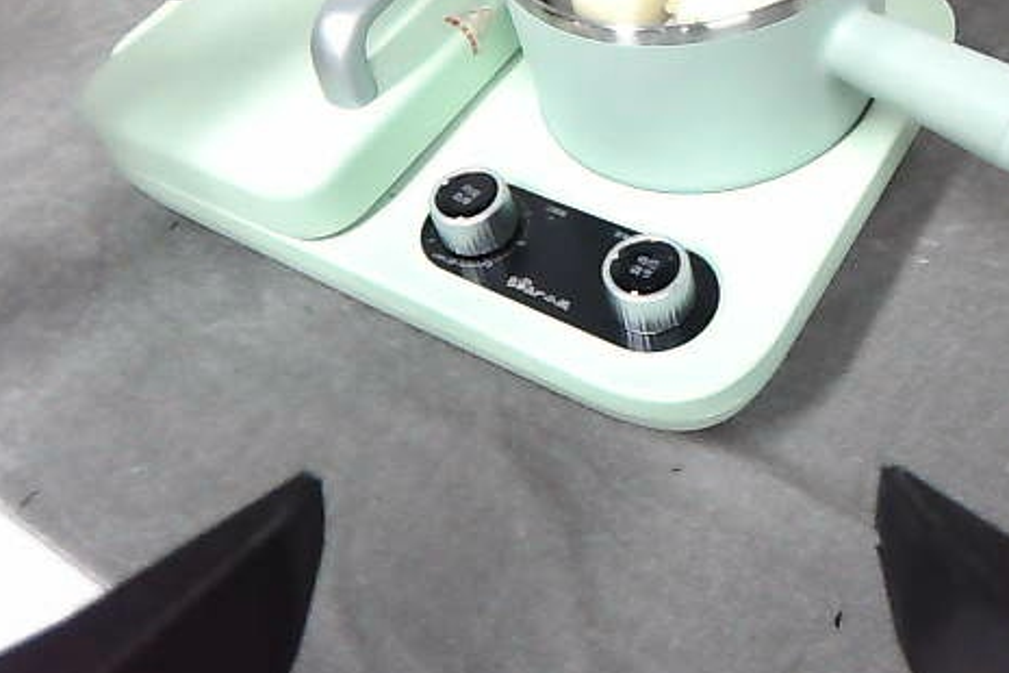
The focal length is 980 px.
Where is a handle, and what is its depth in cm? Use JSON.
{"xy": [999, 109], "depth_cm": 31.2}
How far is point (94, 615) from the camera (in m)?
0.087
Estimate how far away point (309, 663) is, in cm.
36.6
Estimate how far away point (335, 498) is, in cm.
40.7
